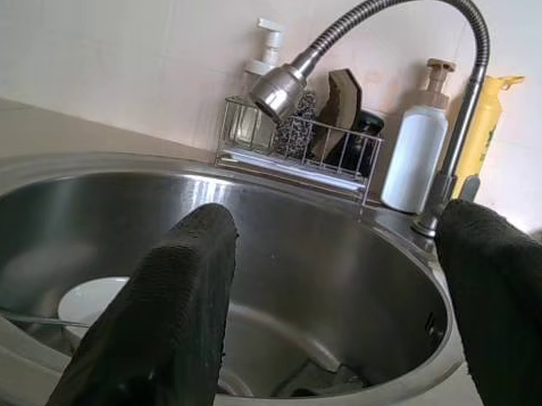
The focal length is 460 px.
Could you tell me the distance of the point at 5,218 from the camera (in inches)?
14.22

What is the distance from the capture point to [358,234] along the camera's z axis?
1.645 feet

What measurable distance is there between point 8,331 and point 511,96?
57.1 cm

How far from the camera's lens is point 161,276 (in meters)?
0.07

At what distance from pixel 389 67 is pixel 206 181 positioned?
27.1cm

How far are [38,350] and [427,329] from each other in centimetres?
28.5

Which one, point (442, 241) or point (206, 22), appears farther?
point (206, 22)

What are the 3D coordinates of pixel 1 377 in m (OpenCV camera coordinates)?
(-0.103, 0.066, 0.184)

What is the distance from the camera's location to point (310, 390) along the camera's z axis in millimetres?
478

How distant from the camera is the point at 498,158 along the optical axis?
0.57m

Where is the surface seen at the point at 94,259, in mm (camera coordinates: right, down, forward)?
(-176, 57, 474)

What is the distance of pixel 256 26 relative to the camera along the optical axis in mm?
588

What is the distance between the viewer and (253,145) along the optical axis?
586 millimetres

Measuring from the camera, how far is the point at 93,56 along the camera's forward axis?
24.97 inches

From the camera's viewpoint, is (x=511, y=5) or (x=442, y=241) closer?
(x=442, y=241)

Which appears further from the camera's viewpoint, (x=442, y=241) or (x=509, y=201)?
(x=509, y=201)

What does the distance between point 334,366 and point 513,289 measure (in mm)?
479
